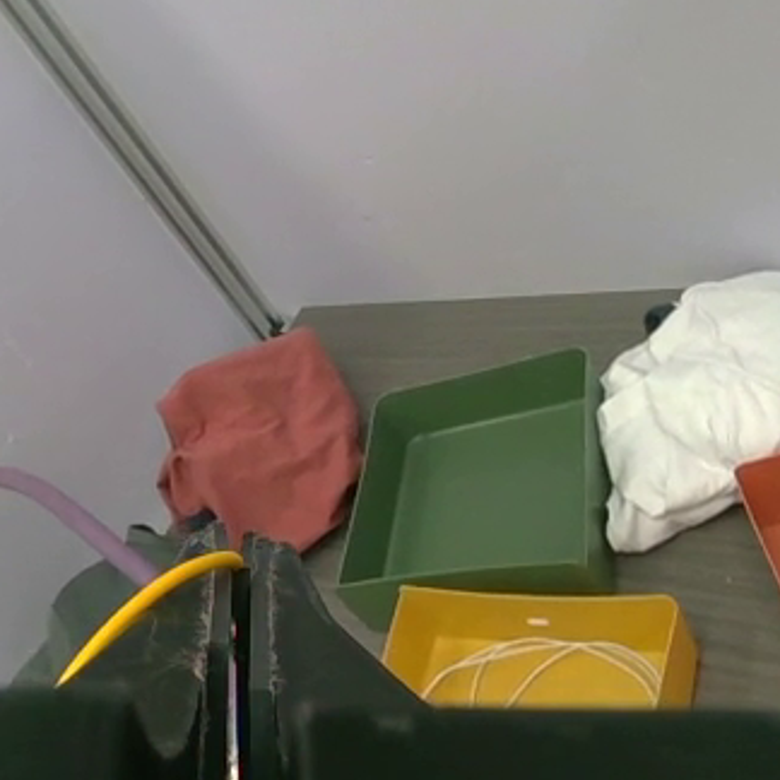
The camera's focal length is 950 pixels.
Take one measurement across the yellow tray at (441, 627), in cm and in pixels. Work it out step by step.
Actual size ≈ 19.2 cm
Edge pixels: (389, 644), (697, 655)
Size in the image = √((697 − 389)² + (655 − 644)²) = 308 px
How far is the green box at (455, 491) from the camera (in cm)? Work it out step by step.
Actual size ≈ 19.2 cm
Edge pixels: (356, 507), (603, 468)
Size in the image = √((603 − 356)² + (507 − 468)²) = 250 px
Distance = focal length × actual size / size in the image = 950 × 19.2 / 250 = 73.0 cm
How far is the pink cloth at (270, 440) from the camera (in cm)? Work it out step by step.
Actual size ≈ 16.0 cm
Edge pixels: (173, 444), (358, 438)
Size in the image = √((358 − 173)² + (444 − 438)²) = 185 px
Distance = focal length × actual size / size in the image = 950 × 16.0 / 185 = 82.2 cm
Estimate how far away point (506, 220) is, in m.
0.802
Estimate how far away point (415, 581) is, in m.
0.645
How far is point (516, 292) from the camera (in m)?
0.872
